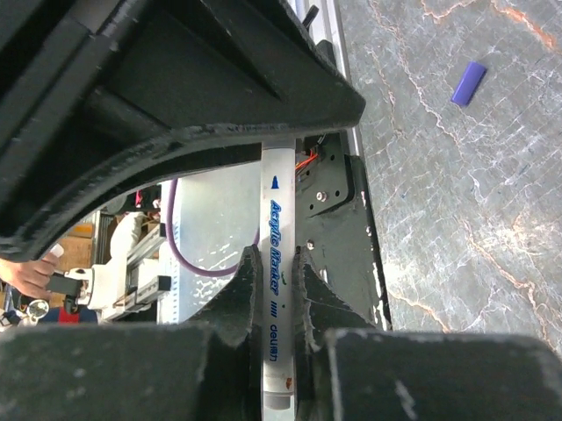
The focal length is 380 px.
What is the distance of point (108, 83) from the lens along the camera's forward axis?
92 millimetres

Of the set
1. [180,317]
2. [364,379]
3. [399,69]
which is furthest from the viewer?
[180,317]

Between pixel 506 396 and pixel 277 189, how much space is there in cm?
11.2

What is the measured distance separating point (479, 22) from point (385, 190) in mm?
148

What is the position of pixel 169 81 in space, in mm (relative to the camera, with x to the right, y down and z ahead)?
(-30, -35, 102)

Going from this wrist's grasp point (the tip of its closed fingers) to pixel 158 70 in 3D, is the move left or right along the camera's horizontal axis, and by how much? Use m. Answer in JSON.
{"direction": "left", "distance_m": 0.033}

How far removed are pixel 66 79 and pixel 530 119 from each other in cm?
26.8

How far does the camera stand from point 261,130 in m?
0.116

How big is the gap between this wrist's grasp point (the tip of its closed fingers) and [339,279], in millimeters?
228

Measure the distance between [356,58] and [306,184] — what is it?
14.2 centimetres

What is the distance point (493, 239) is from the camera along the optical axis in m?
0.253

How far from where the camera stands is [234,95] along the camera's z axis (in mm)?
113

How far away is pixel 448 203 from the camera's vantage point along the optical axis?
285mm

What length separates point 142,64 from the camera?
3.90 inches

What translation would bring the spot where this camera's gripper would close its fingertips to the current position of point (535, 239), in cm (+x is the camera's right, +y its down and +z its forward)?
(15.8, 0.1, 8.3)

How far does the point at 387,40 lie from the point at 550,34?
14.8 cm

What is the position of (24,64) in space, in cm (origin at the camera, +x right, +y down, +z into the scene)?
(-5.6, -3.2, 8.3)

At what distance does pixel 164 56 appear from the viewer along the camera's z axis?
0.337 ft

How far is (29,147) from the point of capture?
7.4cm

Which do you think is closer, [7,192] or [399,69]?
[7,192]

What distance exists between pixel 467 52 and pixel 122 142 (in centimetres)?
29.0

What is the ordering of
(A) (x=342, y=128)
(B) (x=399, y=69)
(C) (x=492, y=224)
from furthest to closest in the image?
(B) (x=399, y=69), (C) (x=492, y=224), (A) (x=342, y=128)

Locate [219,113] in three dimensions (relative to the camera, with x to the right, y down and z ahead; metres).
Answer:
(-0.018, -0.028, 0.109)

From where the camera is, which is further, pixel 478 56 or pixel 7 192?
pixel 478 56

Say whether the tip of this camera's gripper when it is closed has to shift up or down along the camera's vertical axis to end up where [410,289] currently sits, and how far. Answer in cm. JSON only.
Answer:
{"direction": "down", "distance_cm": 4.6}

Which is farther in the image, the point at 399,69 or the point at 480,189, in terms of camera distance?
the point at 399,69

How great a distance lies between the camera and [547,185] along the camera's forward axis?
0.232 meters
